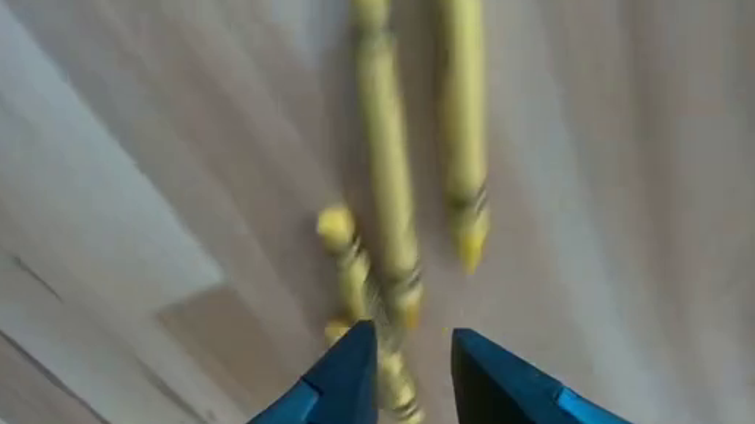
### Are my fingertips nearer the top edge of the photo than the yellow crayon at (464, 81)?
No.

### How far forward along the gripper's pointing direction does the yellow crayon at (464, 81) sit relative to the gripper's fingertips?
That'd be 0.015m.

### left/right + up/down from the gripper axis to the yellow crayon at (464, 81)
It's 0.008m right and 0.057m up.

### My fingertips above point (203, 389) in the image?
Yes.

